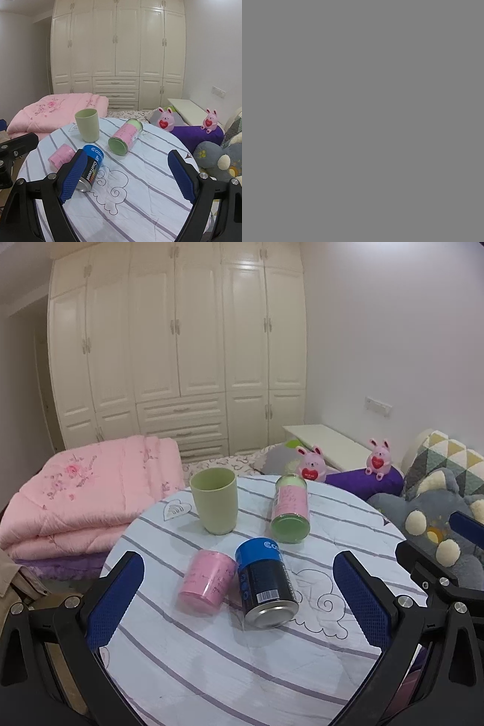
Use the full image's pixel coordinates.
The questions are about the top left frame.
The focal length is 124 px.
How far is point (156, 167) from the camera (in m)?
0.313
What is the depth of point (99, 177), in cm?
28.0
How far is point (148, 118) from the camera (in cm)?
147.4
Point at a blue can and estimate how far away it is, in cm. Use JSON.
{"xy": [90, 167], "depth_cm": 24.9}
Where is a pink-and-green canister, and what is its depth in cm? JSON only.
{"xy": [125, 139], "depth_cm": 34.1}
